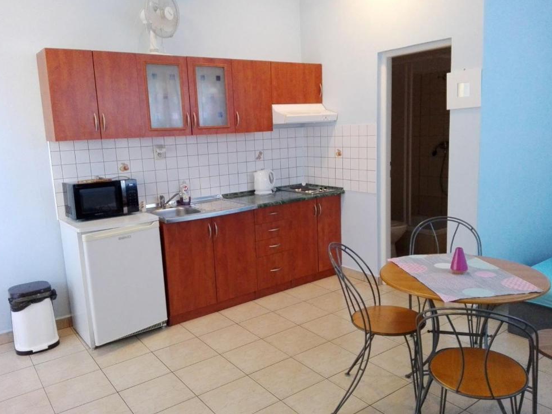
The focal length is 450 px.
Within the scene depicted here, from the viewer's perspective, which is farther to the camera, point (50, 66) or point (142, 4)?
point (142, 4)

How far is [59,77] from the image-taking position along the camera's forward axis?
3.06 metres

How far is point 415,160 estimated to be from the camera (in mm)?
6381

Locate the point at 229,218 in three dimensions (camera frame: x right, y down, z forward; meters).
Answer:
(-0.38, 0.10, 3.70)

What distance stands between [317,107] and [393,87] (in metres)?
1.99

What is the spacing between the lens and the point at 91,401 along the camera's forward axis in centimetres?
259

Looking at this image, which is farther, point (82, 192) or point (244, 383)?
point (82, 192)

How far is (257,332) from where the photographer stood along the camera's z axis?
337cm

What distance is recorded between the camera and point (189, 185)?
4.04 m

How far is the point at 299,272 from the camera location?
4251 mm

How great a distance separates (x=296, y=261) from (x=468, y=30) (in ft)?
7.66

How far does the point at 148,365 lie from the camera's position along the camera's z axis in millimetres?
2965

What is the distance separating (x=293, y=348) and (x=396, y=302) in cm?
113

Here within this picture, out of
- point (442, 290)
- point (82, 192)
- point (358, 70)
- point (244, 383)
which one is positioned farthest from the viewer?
point (358, 70)

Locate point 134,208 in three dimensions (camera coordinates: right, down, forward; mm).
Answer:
(-1088, 11, 3481)

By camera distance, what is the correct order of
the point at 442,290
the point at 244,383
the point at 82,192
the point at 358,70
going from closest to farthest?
1. the point at 442,290
2. the point at 244,383
3. the point at 82,192
4. the point at 358,70

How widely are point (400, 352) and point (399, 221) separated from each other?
255 cm

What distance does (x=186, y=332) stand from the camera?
342 cm

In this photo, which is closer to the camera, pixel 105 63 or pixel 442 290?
pixel 442 290

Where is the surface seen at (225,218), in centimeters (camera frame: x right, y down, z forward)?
(-41, 9, 367)

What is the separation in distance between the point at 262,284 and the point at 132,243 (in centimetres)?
128

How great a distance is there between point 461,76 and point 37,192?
327 cm

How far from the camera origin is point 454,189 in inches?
138
